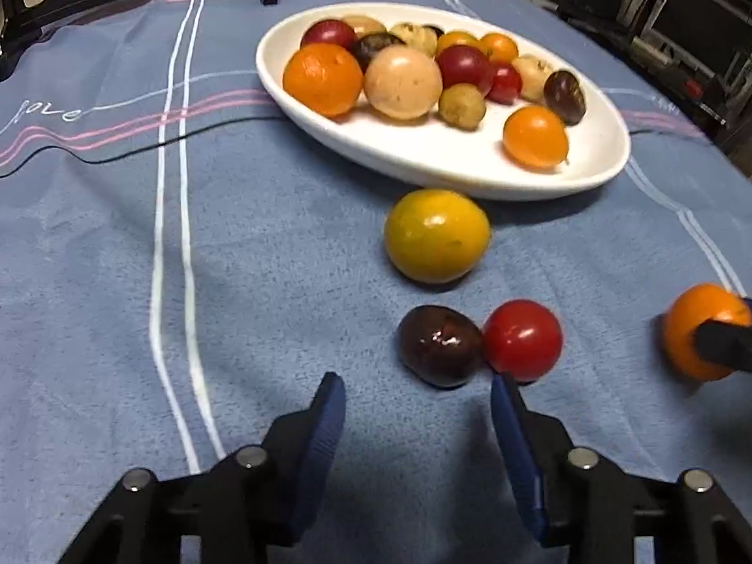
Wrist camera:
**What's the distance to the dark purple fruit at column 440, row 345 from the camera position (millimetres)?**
Roughly 128mm.

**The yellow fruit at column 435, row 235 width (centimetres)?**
Roughly 4.0cm.

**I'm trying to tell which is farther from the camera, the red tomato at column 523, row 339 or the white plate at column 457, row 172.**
The white plate.

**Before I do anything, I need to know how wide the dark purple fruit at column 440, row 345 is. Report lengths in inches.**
Roughly 1.1in.

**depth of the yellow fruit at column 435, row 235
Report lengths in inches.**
Roughly 5.7in.

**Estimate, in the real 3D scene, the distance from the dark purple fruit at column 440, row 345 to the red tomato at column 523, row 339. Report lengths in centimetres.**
Roughly 2.9cm.

